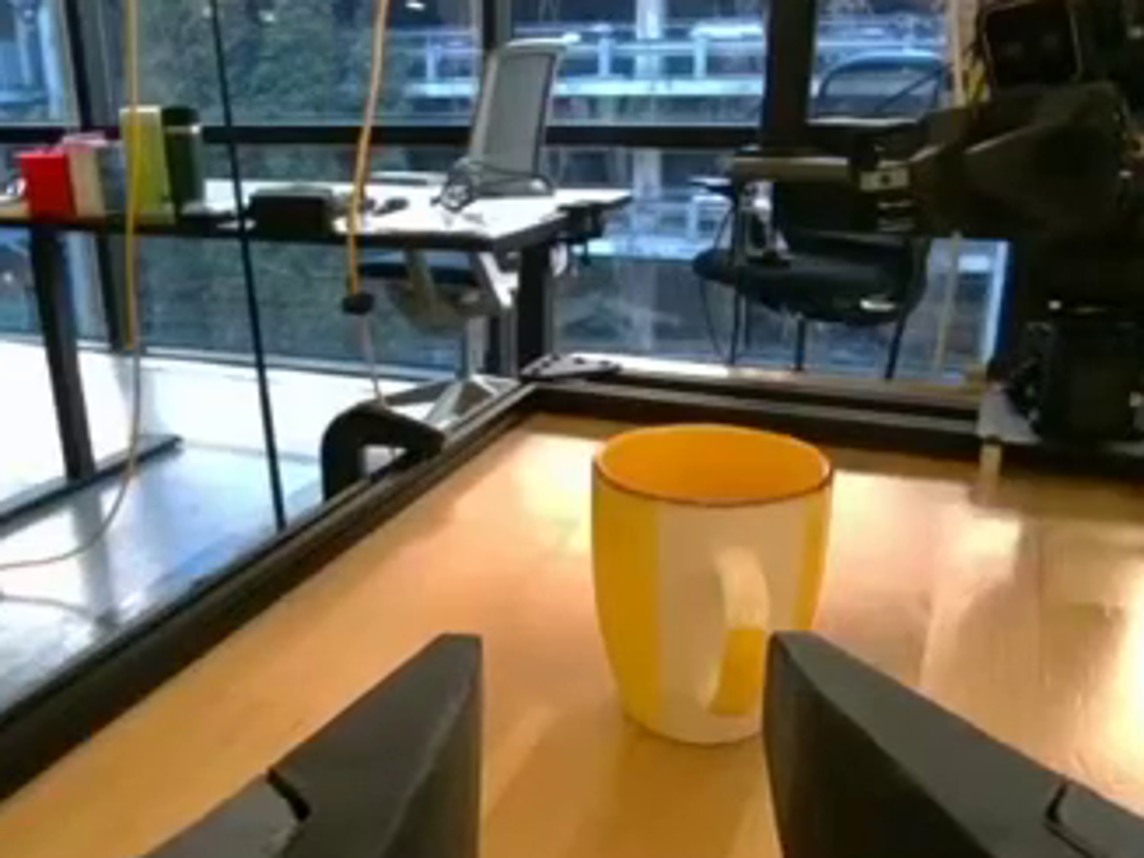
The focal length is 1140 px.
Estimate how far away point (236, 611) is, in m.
0.52
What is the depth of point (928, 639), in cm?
50.2
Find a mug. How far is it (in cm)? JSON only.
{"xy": [666, 541], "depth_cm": 38.3}
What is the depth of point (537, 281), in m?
2.45
